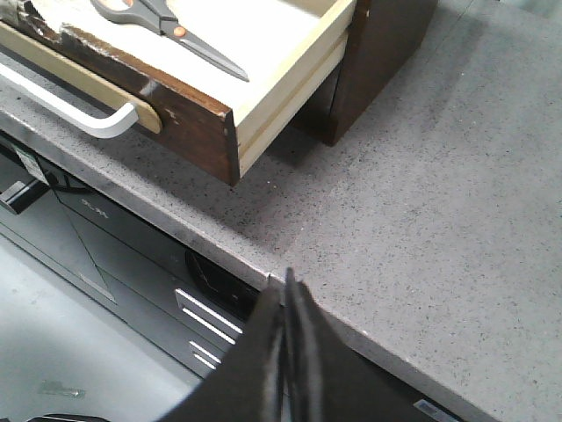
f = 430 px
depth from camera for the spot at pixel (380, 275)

0.397 m or so.

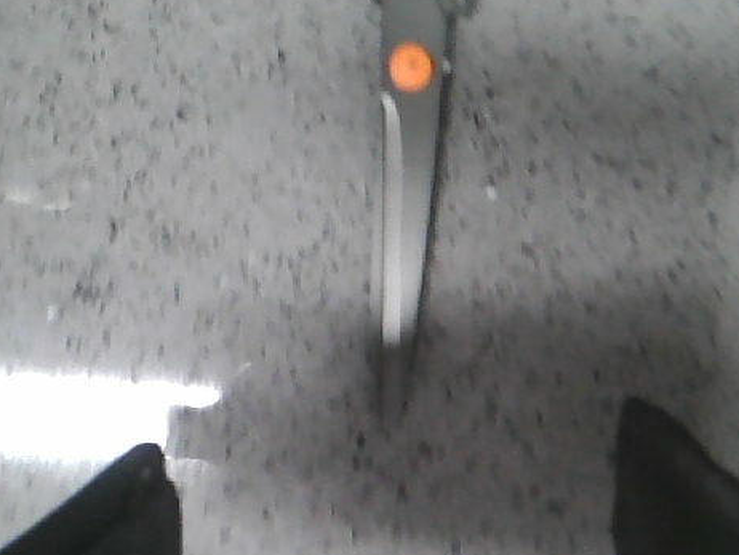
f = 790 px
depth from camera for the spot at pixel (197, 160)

0.187 m or so.

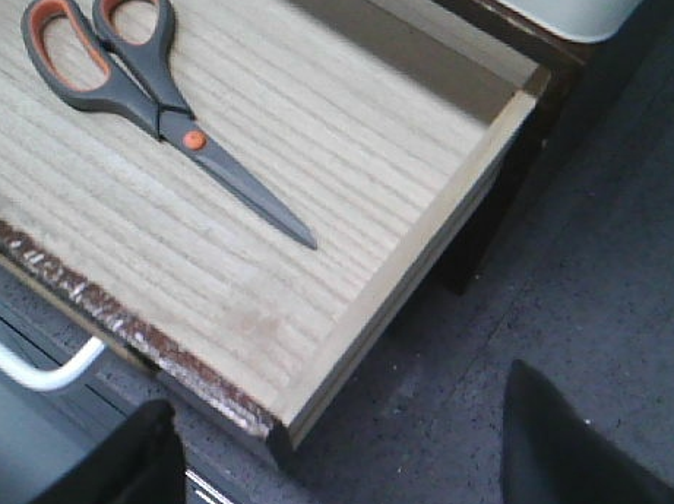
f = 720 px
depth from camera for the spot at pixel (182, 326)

0.313 m or so.

